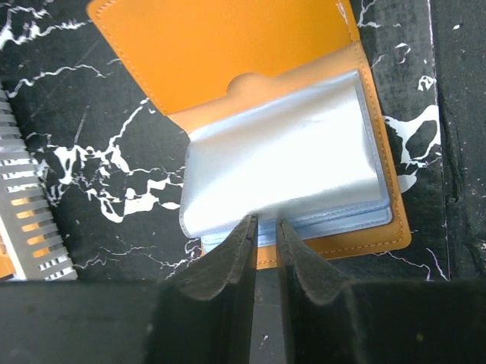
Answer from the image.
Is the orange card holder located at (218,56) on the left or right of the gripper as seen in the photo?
left
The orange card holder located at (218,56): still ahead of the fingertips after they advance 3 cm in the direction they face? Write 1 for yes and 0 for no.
1
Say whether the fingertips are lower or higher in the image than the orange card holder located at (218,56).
lower
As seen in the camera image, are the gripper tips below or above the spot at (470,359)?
above
